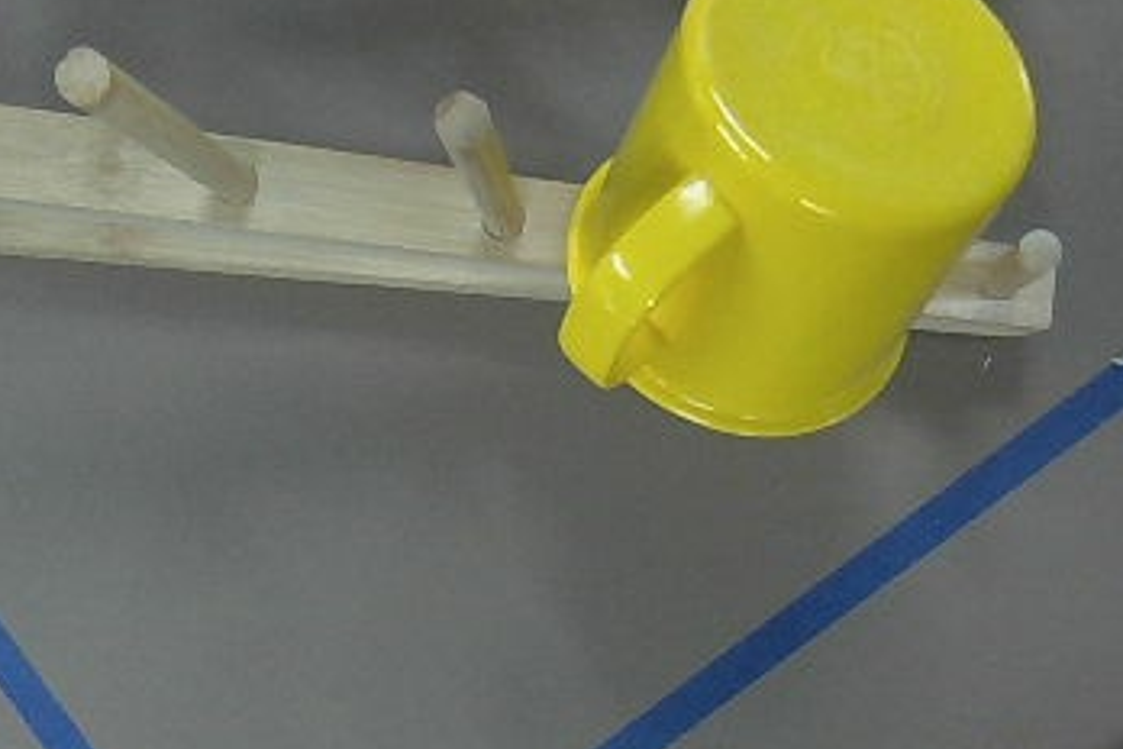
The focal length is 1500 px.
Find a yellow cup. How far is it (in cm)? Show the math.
Pixel: (834, 130)
Edges: (643, 104), (944, 273)
Span in pixels = sqrt((944 - 643)^2 + (273 - 104)^2) = 345 px
True span: about 6.2 cm
Depth = focal length * true span / span in pixels = 1500 * 6.2 / 345 = 27.0 cm
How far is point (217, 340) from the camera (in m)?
0.376
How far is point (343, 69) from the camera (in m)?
0.372
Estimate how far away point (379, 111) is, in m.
0.371
